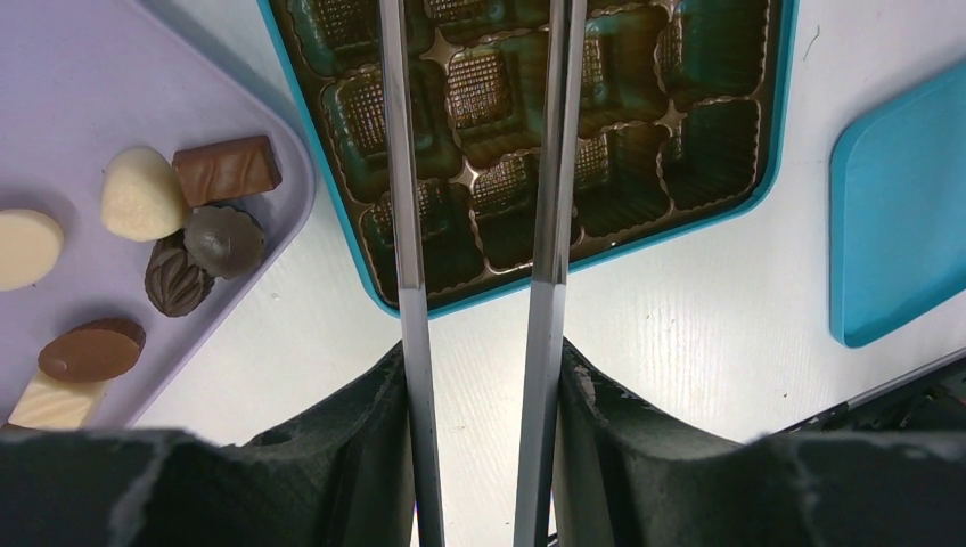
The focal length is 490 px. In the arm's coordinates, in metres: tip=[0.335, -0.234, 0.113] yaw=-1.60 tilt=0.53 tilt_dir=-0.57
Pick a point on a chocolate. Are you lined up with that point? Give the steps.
Chocolate: at (226, 170)
Where the gripper would land: (443, 263)
Gap right in the image ≈ -0.077 m
Gap up in the image ≈ 0.039 m
Image right, in the arm's axes = (cos(yaw), sin(yaw)) = (cos(-1.60), sin(-1.60)) = (-0.029, -1.000)
Image up, in the arm's axes = (-sin(yaw), cos(yaw)) = (1.000, -0.029)
Move = gap right * image right + gap up * image up = -0.077 * (-0.029, -1.000) + 0.039 * (1.000, -0.029) = (0.041, 0.076) m
Goal = tip + move = (0.335, -0.234) + (0.041, 0.076) = (0.376, -0.158) m
Distance to move = sqrt(0.041^2 + 0.076^2) = 0.086 m
Lined up (within 0.02 m)? 0.086 >= 0.02, so no
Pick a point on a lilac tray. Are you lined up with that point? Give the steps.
Lilac tray: at (108, 88)
Where the gripper would land: (443, 263)
Gap right in the image ≈ -0.111 m
Gap up in the image ≈ 0.069 m
Image right, in the arm's axes = (cos(yaw), sin(yaw)) = (cos(-1.60), sin(-1.60)) = (-0.029, -1.000)
Image up, in the arm's axes = (-sin(yaw), cos(yaw)) = (1.000, -0.029)
Move = gap right * image right + gap up * image up = -0.111 * (-0.029, -1.000) + 0.069 * (1.000, -0.029) = (0.072, 0.109) m
Goal = tip + move = (0.335, -0.234) + (0.072, 0.109) = (0.407, -0.125) m
Distance to move = sqrt(0.072^2 + 0.109^2) = 0.131 m
Lined up (within 0.02 m)? 0.131 >= 0.02, so no
